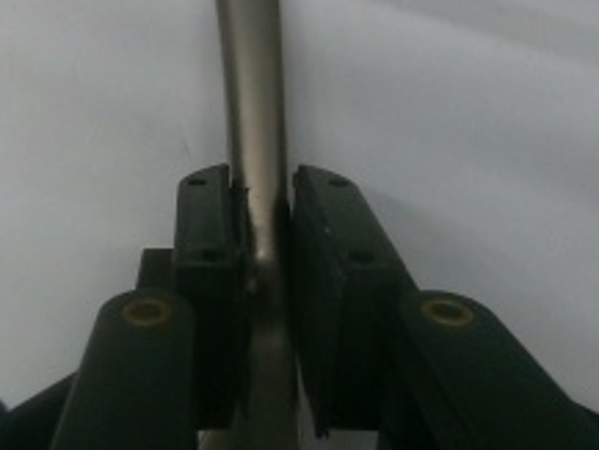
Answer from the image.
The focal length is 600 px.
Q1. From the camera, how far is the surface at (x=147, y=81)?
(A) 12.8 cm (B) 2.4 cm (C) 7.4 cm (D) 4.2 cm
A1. A

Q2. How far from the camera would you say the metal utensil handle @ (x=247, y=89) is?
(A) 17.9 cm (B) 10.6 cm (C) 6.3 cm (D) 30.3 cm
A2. B

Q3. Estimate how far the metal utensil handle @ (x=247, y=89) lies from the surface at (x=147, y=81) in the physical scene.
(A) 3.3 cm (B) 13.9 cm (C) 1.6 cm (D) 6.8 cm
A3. A

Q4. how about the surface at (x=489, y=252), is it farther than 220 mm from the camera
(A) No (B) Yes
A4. A

